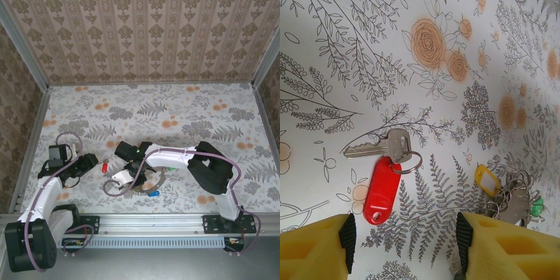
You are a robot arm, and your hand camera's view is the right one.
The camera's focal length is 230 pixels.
Operator: Could you estimate how far the green tag at pixel <536, 205> is from the camera?
Robot: About 34.8 cm.
Operator: Do I correct left or right to get aligned with the green tag at pixel <536, 205>?
Robot: Right.
Operator: Distance from the jaw tips to the red tag at pixel <381, 189> along the approach axis?
Robot: About 5.9 cm.
Operator: how far ahead along the gripper direction is the yellow tag at pixel <488, 179>
Robot: About 14.2 cm.
Operator: Within 2 cm, is the end effector aimed at the red tag at pixel <381, 189>?
Robot: No.
Operator: Which way to the yellow tag at pixel <488, 179> from the tool tip, left or right?
Robot: Right.
